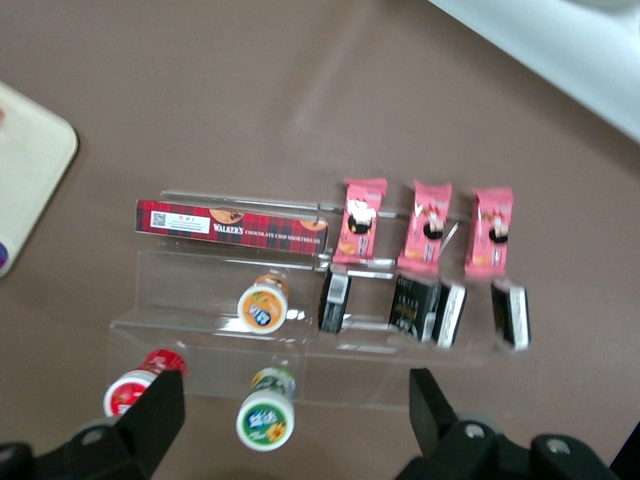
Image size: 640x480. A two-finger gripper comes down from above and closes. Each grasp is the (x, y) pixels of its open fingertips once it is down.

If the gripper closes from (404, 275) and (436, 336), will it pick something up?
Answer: No

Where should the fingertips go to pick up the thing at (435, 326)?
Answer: [[427, 343], [433, 274]]

